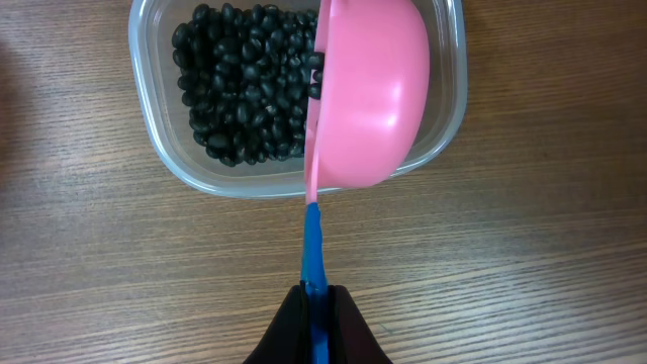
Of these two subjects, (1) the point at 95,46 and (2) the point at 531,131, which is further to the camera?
(2) the point at 531,131

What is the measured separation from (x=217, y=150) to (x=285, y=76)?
0.060 m

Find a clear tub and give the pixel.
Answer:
(163, 163)

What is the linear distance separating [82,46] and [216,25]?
10.3 cm

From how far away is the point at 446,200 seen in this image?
255 millimetres

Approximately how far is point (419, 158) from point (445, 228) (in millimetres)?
112

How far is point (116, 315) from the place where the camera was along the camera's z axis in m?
0.240

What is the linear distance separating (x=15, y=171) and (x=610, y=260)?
465 millimetres

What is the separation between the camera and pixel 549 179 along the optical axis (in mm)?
262

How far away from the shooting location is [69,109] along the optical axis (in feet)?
0.708

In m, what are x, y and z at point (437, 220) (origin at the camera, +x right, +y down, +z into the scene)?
(0.092, 0.031, 0.257)

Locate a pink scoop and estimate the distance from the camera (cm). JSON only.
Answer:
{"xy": [369, 96], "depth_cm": 9.5}

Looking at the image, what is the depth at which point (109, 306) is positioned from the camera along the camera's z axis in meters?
0.239

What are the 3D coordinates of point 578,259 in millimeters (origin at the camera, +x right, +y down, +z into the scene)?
(221, 67, 277)

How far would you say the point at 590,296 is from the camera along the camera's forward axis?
0.284 metres

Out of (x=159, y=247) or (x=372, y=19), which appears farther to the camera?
(x=159, y=247)

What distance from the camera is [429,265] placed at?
262 millimetres

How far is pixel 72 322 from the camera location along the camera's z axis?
0.237 metres
